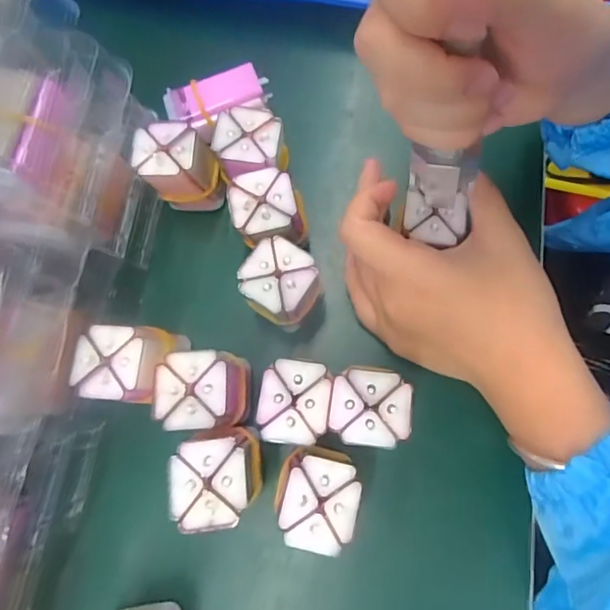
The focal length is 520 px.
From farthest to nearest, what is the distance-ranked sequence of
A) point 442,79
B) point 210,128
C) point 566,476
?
point 210,128 > point 566,476 > point 442,79

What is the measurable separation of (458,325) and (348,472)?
0.268ft

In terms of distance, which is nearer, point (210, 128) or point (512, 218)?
point (512, 218)

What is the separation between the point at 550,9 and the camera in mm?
139

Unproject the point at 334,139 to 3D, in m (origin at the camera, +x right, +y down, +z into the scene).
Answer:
(0.021, -0.111, 0.330)

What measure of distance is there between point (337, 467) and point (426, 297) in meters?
0.084

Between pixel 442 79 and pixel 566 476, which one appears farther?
pixel 566 476

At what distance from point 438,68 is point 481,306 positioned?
121mm

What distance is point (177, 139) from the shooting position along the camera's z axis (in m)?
0.273

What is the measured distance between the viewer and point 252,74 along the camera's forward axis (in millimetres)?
307

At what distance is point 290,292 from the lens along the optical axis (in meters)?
0.254

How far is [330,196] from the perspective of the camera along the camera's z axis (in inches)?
12.74

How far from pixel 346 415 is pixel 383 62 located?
149 millimetres

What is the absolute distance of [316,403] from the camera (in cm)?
24.2

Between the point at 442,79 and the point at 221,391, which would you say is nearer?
the point at 442,79

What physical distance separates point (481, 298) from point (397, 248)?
46 millimetres

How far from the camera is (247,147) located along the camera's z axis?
27.0 centimetres

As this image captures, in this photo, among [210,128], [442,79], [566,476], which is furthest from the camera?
[210,128]

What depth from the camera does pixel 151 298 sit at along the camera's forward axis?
0.321 metres

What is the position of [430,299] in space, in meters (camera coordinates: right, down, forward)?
(0.061, -0.004, 0.245)

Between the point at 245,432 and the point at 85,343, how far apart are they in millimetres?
87

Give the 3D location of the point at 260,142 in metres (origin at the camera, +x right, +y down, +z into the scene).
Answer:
(-0.023, -0.089, 0.272)

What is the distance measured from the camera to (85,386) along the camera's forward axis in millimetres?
255
